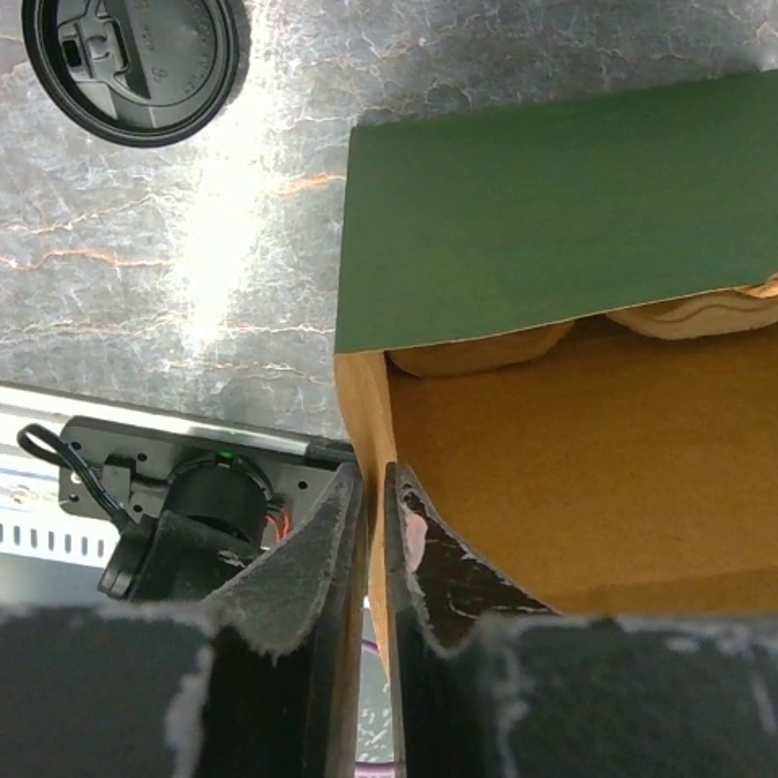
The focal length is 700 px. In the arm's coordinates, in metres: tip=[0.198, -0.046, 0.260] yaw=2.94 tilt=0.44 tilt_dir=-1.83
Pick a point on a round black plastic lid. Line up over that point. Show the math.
Round black plastic lid: pixel (135, 57)
Going straight down, the gripper lands at: (363, 221)
Gap right in the image ≈ -0.106 m
Gap up in the image ≈ 0.081 m
Image right, in the arm's axes = (cos(yaw), sin(yaw)) = (cos(2.94), sin(2.94)) = (-0.980, 0.200)
Image up, in the arm's axes = (-sin(yaw), cos(yaw)) = (-0.200, -0.980)
Move = gap right × image right + gap up × image up = -0.106 × (-0.980, 0.200) + 0.081 × (-0.200, -0.980) = (0.088, -0.101) m
Goal = tip + move = (0.198, -0.046) + (0.088, -0.101) = (0.286, -0.147) m
Distance to move = √(0.088² + (-0.101)²) = 0.134 m
Lined up before moving (within 0.02 m)? 0.134 ≥ 0.02, so no
